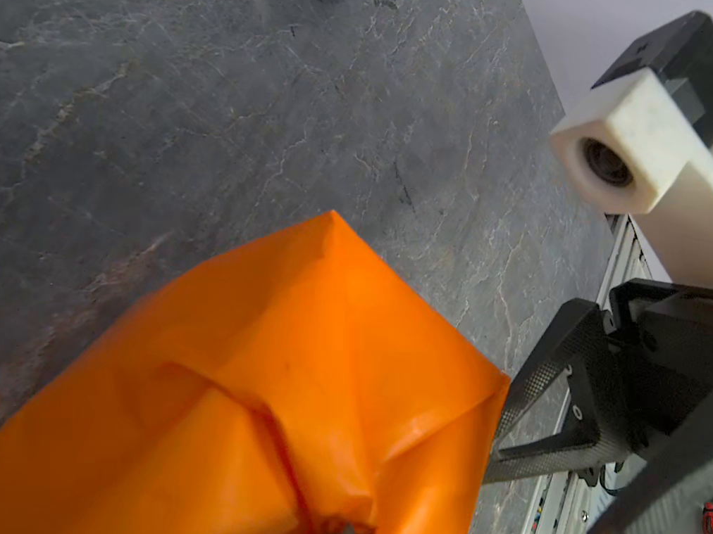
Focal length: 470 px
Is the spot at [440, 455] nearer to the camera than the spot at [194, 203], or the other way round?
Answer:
spot at [440, 455]
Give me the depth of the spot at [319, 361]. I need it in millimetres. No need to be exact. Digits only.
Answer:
104
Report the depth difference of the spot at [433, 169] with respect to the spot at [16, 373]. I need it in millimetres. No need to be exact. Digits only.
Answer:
176
